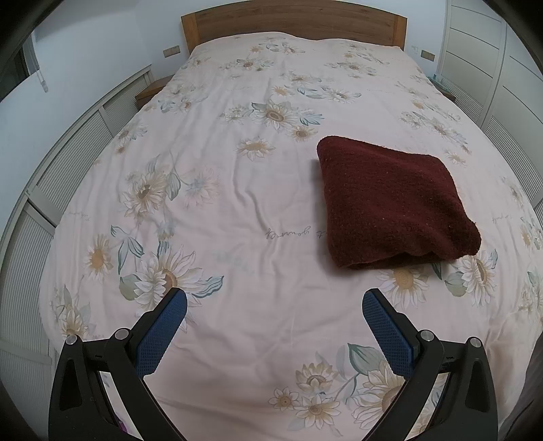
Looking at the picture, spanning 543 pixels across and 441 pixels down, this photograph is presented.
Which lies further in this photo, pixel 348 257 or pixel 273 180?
pixel 273 180

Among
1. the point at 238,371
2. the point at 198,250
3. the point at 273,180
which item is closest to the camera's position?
the point at 238,371

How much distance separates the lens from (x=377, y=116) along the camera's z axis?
0.500m

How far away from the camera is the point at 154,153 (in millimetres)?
461

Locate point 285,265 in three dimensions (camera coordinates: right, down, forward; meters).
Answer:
(0.019, 0.052, 0.293)

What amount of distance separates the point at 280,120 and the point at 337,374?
1.805 ft

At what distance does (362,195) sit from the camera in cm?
26.3

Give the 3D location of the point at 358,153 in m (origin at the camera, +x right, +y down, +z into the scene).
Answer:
(0.140, -0.122, 0.304)

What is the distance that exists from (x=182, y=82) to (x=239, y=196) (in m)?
0.934

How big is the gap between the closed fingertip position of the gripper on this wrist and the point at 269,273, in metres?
0.160

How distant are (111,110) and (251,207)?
5.412 ft

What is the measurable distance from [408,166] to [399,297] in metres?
0.213

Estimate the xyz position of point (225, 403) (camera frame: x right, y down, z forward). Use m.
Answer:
(-0.060, 0.222, 0.191)

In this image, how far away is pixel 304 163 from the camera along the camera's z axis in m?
0.396

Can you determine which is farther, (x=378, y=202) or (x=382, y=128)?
(x=382, y=128)

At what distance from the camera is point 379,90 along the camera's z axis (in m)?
0.632

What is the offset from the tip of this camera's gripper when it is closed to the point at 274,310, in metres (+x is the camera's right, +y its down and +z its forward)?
(0.003, 0.073, 0.129)

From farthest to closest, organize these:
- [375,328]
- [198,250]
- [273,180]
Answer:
[273,180] > [198,250] > [375,328]

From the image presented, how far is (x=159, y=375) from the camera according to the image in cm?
20.9

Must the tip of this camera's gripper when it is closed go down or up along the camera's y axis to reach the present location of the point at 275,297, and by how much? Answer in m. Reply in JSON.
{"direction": "down", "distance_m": 0.057}

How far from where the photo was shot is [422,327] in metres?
0.223

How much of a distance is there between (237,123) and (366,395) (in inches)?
24.57

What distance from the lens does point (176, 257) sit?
0.993ft

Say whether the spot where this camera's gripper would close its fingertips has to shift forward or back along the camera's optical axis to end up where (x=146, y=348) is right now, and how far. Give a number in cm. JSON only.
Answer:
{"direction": "back", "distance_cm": 6.8}

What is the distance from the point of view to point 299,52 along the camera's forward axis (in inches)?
33.52

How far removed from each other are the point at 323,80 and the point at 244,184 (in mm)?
656

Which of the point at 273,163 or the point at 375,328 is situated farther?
the point at 273,163
